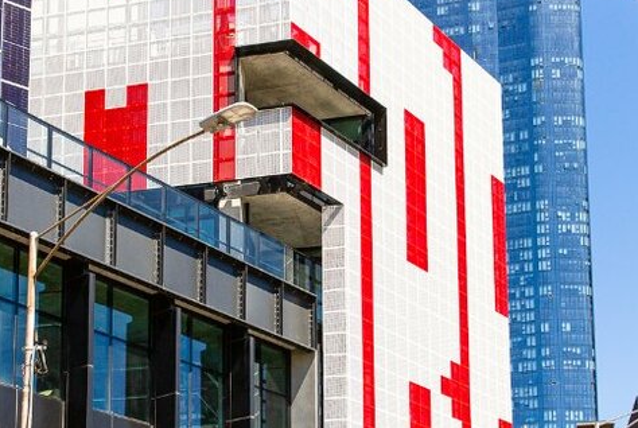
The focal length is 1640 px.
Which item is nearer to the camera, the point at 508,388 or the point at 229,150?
the point at 229,150

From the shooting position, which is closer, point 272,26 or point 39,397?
point 39,397

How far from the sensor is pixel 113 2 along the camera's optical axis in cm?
4826

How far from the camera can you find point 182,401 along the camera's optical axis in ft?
128

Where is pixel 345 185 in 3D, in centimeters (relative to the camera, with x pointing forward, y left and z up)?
(4702, -75, 83)

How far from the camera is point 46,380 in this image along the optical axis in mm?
34832

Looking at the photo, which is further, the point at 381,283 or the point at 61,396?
the point at 381,283

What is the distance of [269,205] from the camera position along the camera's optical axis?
46393 mm

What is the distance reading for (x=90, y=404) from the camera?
116 ft

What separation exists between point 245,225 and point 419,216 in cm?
1043

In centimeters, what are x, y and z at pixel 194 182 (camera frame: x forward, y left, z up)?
(4523, 343, 87)

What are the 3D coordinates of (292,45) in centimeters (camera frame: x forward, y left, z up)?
(4522, 72, 464)

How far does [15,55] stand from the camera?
1817 inches

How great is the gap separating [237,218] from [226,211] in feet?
3.66

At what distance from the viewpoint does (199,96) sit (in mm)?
46149

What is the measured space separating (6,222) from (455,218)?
2484cm

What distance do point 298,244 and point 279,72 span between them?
5.89 meters

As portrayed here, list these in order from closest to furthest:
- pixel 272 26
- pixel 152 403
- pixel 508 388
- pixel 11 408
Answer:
pixel 11 408, pixel 152 403, pixel 272 26, pixel 508 388

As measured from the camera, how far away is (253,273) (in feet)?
140

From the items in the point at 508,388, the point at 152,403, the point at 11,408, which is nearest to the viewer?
the point at 11,408

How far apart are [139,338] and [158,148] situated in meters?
8.56

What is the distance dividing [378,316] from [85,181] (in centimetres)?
1368

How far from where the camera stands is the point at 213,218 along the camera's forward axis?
1617 inches
